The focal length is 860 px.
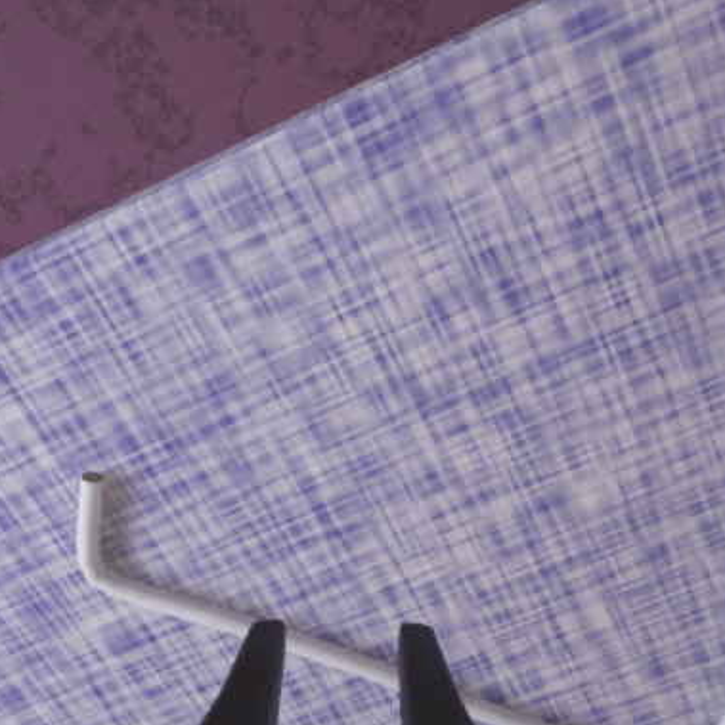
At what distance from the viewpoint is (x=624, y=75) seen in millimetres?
227

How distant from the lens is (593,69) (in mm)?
226

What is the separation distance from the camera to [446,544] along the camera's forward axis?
0.284 metres

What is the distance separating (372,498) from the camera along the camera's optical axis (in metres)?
0.277

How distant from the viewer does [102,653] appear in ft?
0.987

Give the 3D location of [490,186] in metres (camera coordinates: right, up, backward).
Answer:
(0.036, 0.049, -0.238)

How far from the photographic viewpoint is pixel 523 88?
22.8 centimetres

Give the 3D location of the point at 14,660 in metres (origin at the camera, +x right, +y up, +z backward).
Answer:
(-0.120, -0.103, -0.302)

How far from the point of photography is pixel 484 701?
0.306m

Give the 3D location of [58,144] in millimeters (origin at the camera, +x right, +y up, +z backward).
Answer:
(-363, 261, -1028)

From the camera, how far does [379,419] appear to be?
0.874 ft

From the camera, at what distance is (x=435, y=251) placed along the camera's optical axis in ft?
0.806
